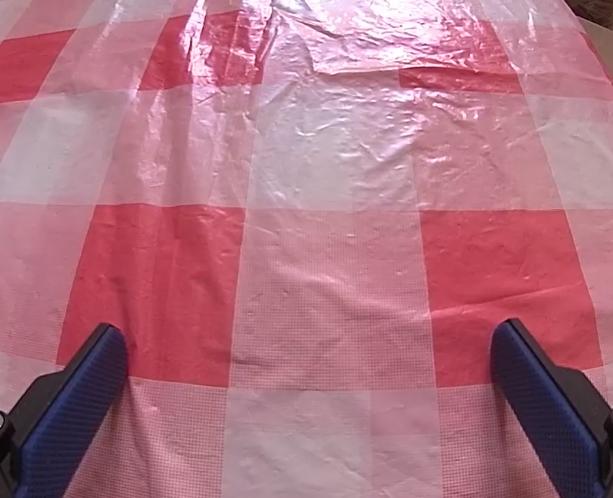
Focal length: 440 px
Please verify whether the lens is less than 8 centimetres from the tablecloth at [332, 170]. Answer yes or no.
no
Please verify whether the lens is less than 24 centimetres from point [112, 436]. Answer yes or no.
yes
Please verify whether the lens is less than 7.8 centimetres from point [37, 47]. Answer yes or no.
no
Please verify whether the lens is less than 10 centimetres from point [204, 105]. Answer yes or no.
no
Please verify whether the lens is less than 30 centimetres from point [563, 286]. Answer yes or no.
yes
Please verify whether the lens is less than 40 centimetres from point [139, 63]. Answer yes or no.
yes
